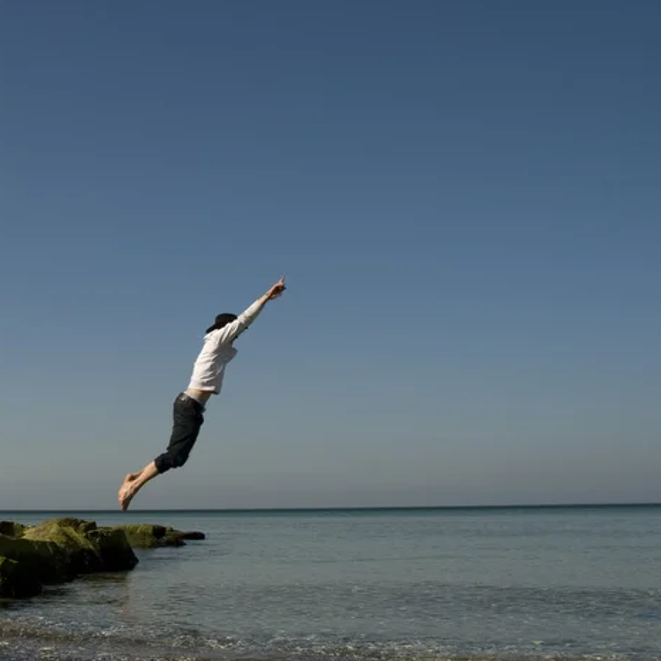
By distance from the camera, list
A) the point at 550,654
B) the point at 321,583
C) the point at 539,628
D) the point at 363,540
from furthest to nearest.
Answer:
the point at 363,540 → the point at 321,583 → the point at 539,628 → the point at 550,654

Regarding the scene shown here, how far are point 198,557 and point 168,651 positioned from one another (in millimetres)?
23883

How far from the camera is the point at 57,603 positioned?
781 inches

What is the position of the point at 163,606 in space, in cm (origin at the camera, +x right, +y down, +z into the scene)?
(-403, 666, 1973)

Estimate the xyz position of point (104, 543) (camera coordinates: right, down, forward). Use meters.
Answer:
(-8.29, 7.84, 30.05)

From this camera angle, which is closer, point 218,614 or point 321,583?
point 218,614

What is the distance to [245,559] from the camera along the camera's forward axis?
36.0 m

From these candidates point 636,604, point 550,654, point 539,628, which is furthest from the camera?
point 636,604

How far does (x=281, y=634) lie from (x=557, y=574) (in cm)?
1432

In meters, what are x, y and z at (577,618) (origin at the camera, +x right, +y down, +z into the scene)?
(5.19, 6.09, 17.59)

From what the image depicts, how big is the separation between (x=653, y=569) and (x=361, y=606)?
1382 cm

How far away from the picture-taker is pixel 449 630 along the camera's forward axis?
1608cm

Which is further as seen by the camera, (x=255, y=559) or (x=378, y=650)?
(x=255, y=559)

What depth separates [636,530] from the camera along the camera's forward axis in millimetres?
64366

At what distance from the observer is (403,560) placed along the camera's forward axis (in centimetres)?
3358

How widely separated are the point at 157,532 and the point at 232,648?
117ft

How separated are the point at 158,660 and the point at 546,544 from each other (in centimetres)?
3549

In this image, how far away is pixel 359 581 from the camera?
25.2 m

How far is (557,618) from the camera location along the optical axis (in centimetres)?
1754

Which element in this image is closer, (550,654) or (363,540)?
(550,654)

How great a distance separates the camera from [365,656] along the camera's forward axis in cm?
1365

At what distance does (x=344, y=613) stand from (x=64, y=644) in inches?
256

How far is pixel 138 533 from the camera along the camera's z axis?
47081 millimetres
